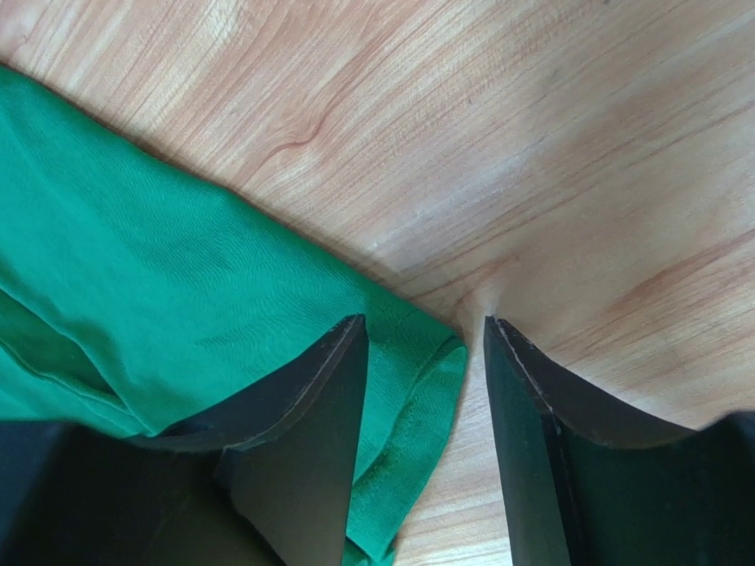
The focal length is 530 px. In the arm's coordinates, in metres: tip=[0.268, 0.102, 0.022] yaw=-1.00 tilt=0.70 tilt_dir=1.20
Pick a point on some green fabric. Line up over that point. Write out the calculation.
Green fabric: pixel (120, 294)
Going straight down, the gripper lands at: (442, 318)
Error right in the image: about -0.145 m
Error up in the image: about -0.013 m (measured parallel to the ground, though from here the point appears above the landing spot)
Image right, in the arm's axes = (cos(yaw), sin(yaw)) = (cos(-1.00), sin(-1.00)) = (0.540, -0.841)
Image up, in the arm's axes = (-sin(yaw), cos(yaw)) = (0.841, 0.540)
Move = error right * image right + error up * image up = -0.145 * (0.540, -0.841) + (-0.013) * (0.841, 0.540) = (-0.089, 0.115) m
Target = tip + move = (0.268, 0.102) + (-0.089, 0.115) = (0.179, 0.217) m
Length of the move = sqrt((-0.089)^2 + 0.115^2) = 0.145 m
Already lined up (within 0.02 m)? 0.145 >= 0.02, so no
